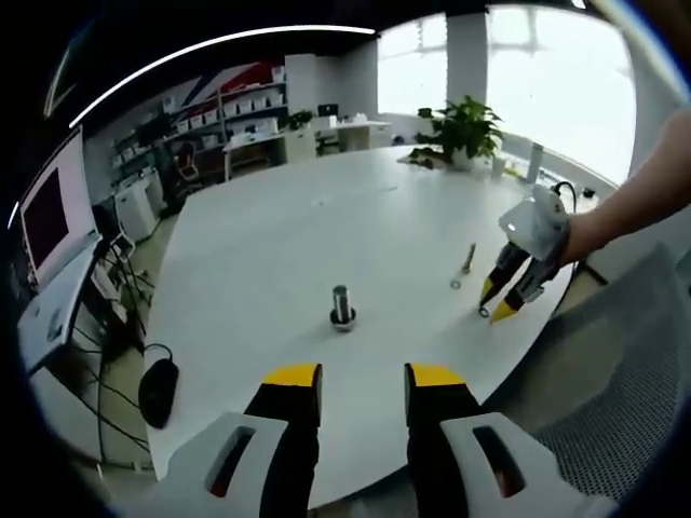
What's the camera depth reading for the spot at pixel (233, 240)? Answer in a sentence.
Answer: The camera is 50.3 cm from the spot at pixel (233, 240).
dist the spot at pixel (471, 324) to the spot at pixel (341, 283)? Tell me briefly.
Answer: Roughly 21.8 cm.
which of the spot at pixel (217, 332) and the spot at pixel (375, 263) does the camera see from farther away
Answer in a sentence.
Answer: The more distant is the spot at pixel (375, 263).
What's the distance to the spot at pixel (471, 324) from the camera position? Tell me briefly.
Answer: 30.2 cm, roughly.
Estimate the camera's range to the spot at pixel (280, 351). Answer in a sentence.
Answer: It's about 28.0 cm away.
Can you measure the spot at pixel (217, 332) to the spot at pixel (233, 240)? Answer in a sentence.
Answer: I get 28.0 cm.
